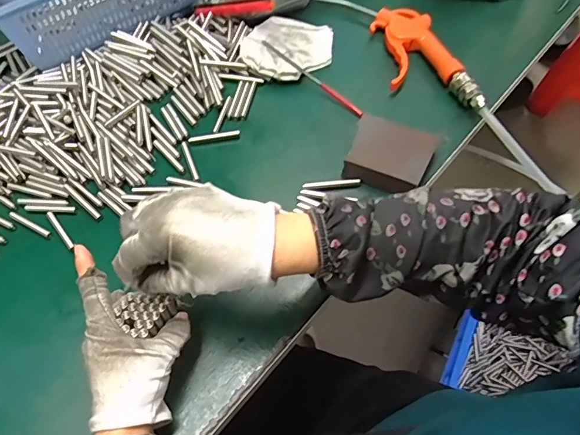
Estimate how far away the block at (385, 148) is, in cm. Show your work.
Endpoints: (352, 143), (427, 168)
True size ≈ 8.0 cm
Size in the image = √((427 - 352)² + (168 - 143)²) = 79 px
Focal length ≈ 420 px
Depth = focal length × true size / size in the image = 420 × 8.0 / 79 = 42.5 cm
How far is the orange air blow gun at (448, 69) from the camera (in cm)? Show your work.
Endpoints: (405, 8), (477, 112)
True size ≈ 14.6 cm
Size in the image = √((477 - 405)² + (112 - 8)²) = 126 px
Depth = focal length × true size / size in the image = 420 × 14.6 / 126 = 48.7 cm
